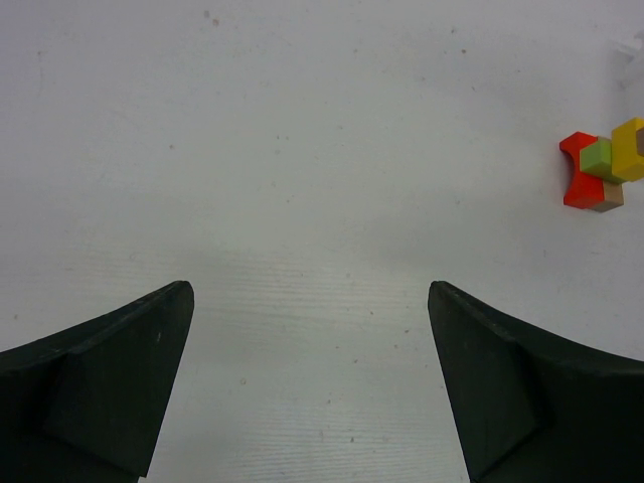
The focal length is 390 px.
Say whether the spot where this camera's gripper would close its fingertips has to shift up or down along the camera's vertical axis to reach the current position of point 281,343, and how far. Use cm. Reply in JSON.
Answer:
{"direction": "down", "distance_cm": 4.9}

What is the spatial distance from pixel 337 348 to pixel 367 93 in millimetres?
240

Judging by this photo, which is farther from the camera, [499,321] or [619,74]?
[619,74]

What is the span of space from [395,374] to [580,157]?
29.8cm

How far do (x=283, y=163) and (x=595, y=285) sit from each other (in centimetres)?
33.1

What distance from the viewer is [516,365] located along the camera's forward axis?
0.081 meters

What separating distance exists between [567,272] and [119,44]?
0.456m

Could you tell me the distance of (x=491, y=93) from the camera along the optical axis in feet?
1.391

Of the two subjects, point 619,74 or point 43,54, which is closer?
point 43,54

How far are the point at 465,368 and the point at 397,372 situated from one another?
20.8cm

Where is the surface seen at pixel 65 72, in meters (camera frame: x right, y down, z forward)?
(-0.203, -0.133, 0.300)

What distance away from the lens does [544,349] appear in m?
0.079

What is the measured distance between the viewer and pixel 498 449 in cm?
9.0

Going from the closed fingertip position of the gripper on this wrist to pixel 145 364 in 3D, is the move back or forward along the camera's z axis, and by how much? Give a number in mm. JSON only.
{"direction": "back", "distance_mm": 36}

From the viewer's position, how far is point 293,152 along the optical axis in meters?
0.336

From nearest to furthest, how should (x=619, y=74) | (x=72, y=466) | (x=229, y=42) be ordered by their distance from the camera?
(x=72, y=466), (x=229, y=42), (x=619, y=74)

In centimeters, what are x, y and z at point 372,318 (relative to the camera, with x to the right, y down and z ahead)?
(3.6, 5.9, 31.5)

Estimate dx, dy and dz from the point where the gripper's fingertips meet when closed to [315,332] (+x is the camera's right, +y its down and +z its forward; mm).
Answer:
(-2, 42, 151)

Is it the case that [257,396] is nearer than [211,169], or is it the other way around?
[257,396]

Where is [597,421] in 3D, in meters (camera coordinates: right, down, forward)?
(0.040, 0.026, 0.057)

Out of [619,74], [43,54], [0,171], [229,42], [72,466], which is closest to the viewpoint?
[72,466]

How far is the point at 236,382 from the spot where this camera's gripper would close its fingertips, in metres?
0.156

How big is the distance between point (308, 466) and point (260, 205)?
195 mm

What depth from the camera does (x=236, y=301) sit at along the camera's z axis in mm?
289

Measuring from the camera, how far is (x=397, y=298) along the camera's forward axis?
32.6 centimetres

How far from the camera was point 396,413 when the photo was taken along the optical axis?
300 millimetres

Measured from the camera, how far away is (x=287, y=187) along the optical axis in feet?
1.069
